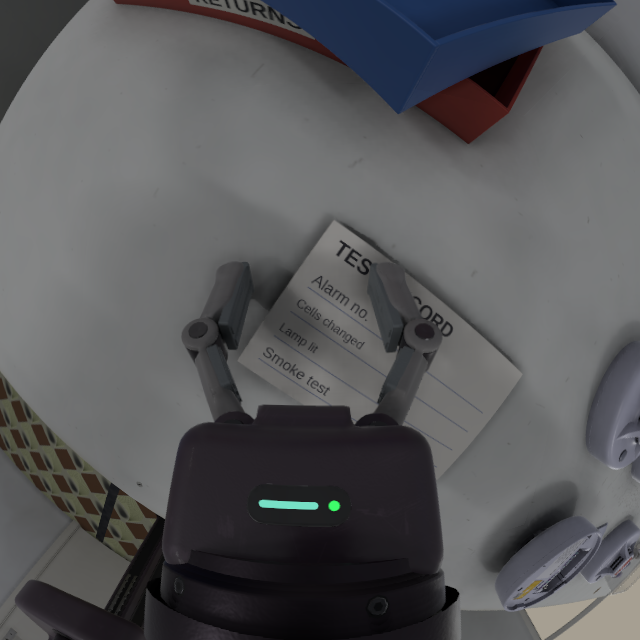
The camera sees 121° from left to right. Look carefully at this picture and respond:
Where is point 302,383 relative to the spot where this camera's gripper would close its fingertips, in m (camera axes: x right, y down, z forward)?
(-0.005, 0.042, 0.016)

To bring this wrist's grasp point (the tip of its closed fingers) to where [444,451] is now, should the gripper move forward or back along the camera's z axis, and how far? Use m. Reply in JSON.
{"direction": "forward", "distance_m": 0.023}

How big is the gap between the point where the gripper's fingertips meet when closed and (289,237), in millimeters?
29

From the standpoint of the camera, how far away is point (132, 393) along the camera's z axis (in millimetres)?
144

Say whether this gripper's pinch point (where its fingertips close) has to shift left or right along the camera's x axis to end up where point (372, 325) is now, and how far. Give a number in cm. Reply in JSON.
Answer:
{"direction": "right", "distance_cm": 2.6}

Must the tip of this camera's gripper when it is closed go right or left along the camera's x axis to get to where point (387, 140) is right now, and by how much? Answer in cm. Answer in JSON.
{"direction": "right", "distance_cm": 3.6}

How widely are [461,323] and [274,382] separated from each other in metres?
0.09

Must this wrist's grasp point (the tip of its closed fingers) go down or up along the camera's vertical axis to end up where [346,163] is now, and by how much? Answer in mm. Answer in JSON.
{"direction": "up", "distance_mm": 59}

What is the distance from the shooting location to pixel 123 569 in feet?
3.75

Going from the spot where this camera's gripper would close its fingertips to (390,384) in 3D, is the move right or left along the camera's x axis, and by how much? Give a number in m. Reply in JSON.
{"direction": "right", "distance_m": 0.023}

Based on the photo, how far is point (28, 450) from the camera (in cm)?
110.7

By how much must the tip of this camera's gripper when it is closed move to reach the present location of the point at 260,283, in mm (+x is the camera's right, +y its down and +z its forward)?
(-24, -3, 16)

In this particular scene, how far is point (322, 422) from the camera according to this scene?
64 mm

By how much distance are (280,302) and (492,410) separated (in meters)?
0.12

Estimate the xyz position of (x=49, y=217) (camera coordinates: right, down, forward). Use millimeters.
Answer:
(-168, -64, 127)

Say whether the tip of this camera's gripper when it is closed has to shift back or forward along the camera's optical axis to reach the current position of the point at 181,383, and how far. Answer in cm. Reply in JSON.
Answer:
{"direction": "forward", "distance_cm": 2.4}

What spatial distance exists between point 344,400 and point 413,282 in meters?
0.06

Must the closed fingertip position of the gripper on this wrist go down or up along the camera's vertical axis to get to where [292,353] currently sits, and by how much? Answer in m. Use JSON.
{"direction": "down", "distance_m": 0.028}

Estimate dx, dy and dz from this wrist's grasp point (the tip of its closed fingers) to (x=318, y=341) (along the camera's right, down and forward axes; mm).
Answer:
(3, 23, 13)

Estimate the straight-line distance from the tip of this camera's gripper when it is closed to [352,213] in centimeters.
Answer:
4.1
